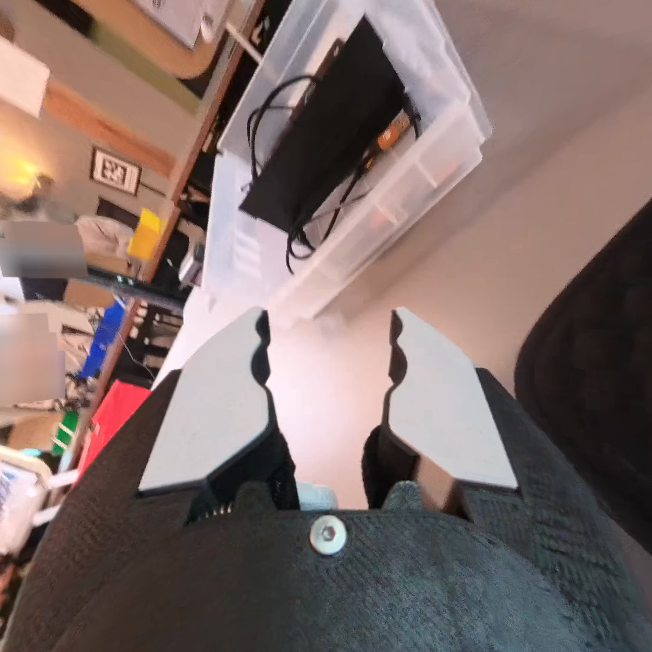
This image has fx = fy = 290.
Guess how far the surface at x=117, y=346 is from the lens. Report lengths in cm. Estimated at 174.8 cm.
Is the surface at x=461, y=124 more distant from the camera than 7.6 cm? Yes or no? yes
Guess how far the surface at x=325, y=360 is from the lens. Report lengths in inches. It's 10.2 in away.
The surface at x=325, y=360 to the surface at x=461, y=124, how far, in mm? I get 187 mm.
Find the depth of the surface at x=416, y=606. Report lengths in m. 0.041 m from the camera.
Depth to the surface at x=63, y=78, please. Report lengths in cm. That's 492.4 cm.
